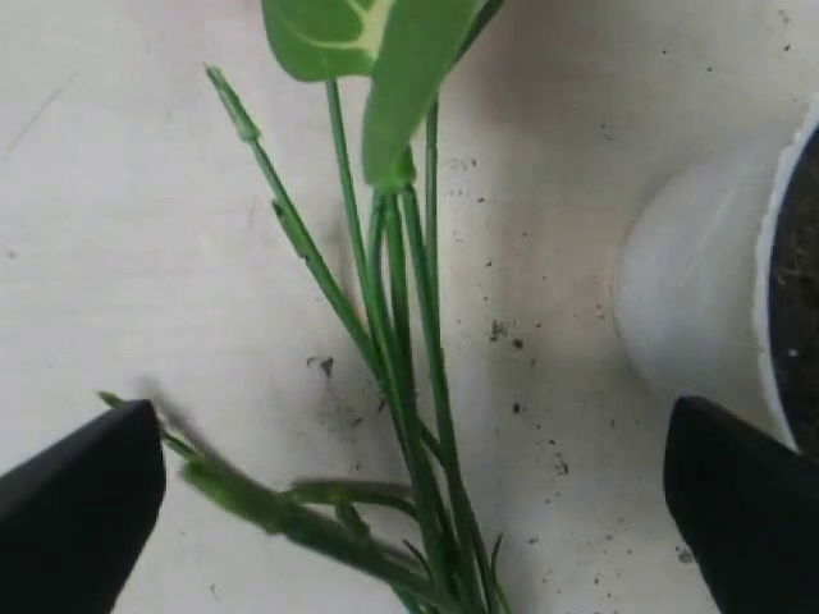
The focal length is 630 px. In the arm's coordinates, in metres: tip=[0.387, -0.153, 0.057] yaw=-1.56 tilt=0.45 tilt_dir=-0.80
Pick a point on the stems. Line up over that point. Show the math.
Stems: pixel (403, 321)
Where the gripper would land: (340, 378)
Error right in the picture ≈ 0.016 m
Error up in the picture ≈ 0.017 m
Picture right, in the arm's axes = (cos(yaw), sin(yaw)) = (cos(-1.56), sin(-1.56)) = (0.011, -1.000)
Picture up, in the arm's axes = (-sin(yaw), cos(yaw)) = (1.000, 0.011)
Move = error right * picture right + error up * picture up = 0.016 * (0.011, -1.000) + 0.017 * (1.000, 0.011) = (0.017, -0.016) m
Target = tip + move = (0.387, -0.153) + (0.017, -0.016) = (0.404, -0.169) m
Distance to move = sqrt(0.017^2 + (-0.016)^2) = 0.023 m
Already lined up (within 0.02 m)? 0.023 >= 0.02, so no
